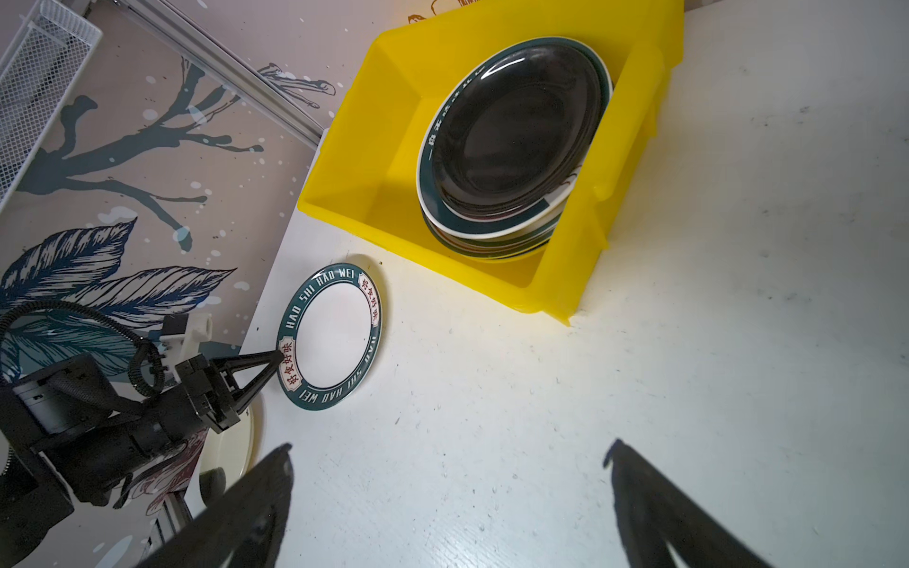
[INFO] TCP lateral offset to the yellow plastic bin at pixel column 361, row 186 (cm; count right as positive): -12.6
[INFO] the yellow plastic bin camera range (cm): 45.7
